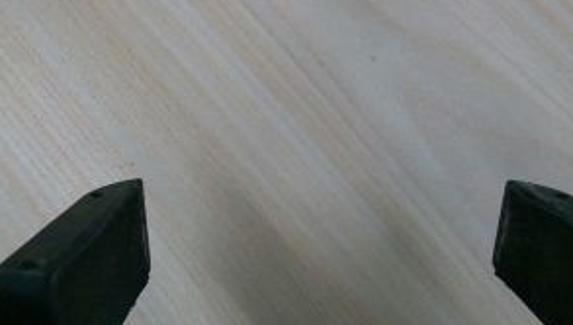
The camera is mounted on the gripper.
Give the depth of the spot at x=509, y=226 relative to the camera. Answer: 90 millimetres.
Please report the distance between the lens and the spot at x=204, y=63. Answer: 134 millimetres.
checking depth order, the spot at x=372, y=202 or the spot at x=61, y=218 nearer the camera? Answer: The spot at x=61, y=218.
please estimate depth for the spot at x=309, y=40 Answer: 135 millimetres.
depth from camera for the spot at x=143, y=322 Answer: 124 millimetres.
